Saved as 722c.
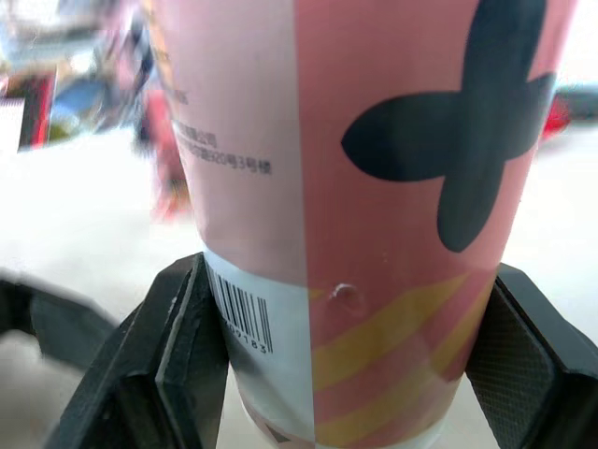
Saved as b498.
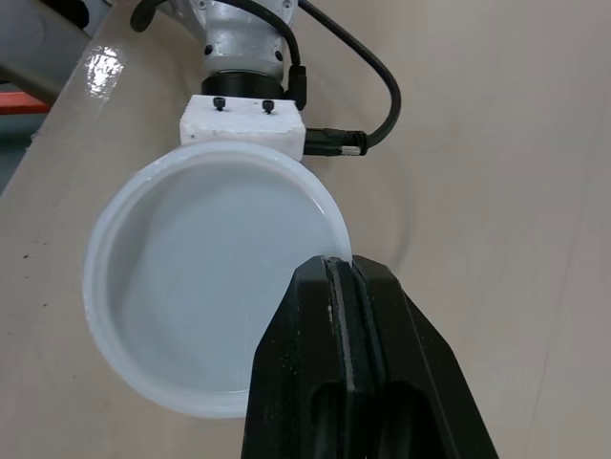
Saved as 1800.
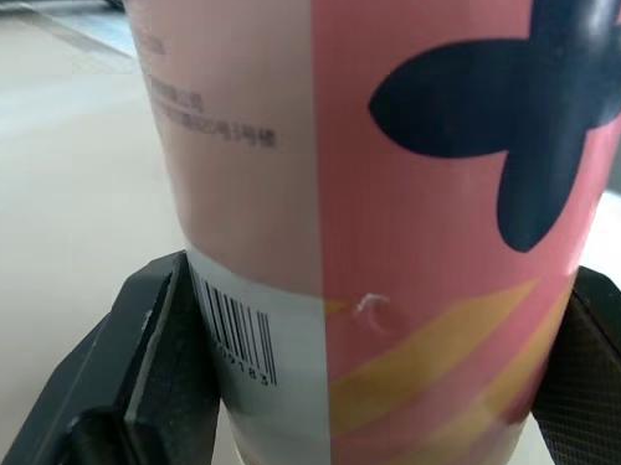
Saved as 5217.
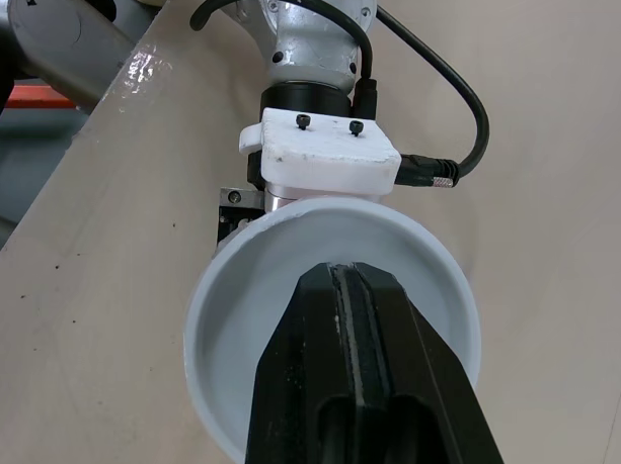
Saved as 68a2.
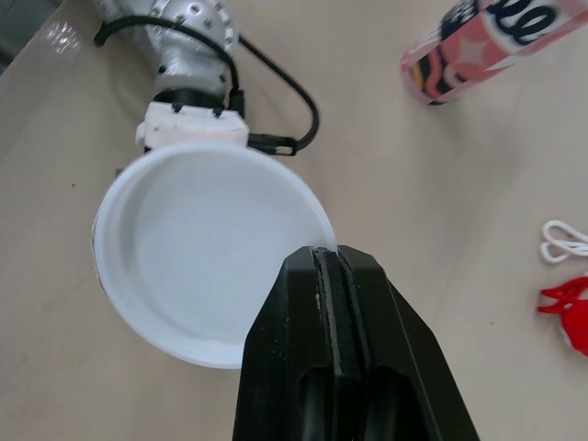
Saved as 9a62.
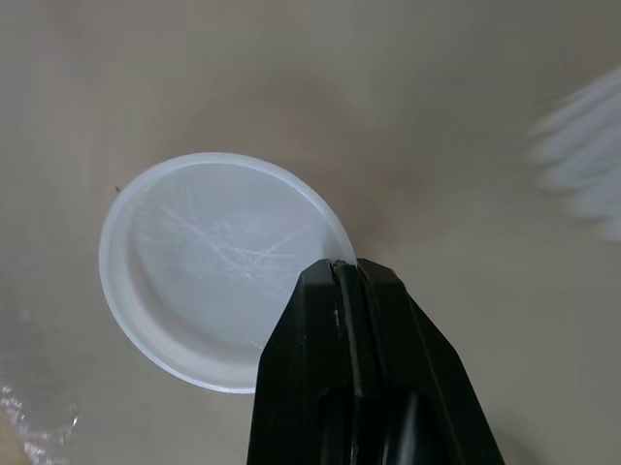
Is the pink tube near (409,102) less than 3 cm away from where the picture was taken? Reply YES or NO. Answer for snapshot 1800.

NO.

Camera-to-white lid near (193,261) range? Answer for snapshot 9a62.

Roughly 10.9 cm from the viewpoint.

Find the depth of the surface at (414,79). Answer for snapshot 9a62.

Its depth is about 9.2 cm.

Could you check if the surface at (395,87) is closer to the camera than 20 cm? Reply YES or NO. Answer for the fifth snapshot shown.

NO.

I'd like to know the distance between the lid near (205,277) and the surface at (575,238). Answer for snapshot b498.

Best guess: 30.9 cm.

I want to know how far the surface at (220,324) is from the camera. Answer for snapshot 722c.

I'd say 7.3 cm.

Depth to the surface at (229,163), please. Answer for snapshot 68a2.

I'd estimate 10.1 cm.

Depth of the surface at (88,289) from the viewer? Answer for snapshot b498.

Around 8.9 cm.

